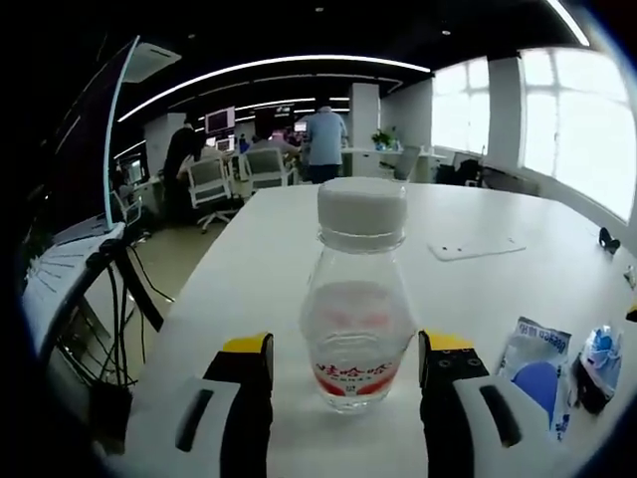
(1) Give me the range from the camera to the spot at pixel (267, 260). Report lengths in millimeters. Roughly is fine. Tell me briefly.
Solution: Roughly 352 millimetres from the viewpoint.
(2) Give me the range from the camera to the spot at pixel (310, 145). Report lengths in millimeters. Roughly is fine. Tell me briefly.
Solution: Roughly 2196 millimetres from the viewpoint.
(3) Give me the range from the camera to the spot at pixel (404, 268). Report lengths in millimeters. Roughly is fine. Tell me briefly.
Solution: Roughly 327 millimetres from the viewpoint.
(4) Give me the range from the camera to the spot at pixel (385, 171). Report lengths in millimeters. Roughly is fine. Tell me briefly.
Solution: Roughly 2956 millimetres from the viewpoint.
(5) Give me the range from the camera to the spot at pixel (432, 264). Report lengths in millimeters. Roughly is fine. Tell me briefly.
Solution: Roughly 335 millimetres from the viewpoint.
(6) Give me the range from the camera to the spot at pixel (373, 93). Report lengths in millimeters. Roughly is fine. Tell me briefly.
Solution: Roughly 4520 millimetres from the viewpoint.
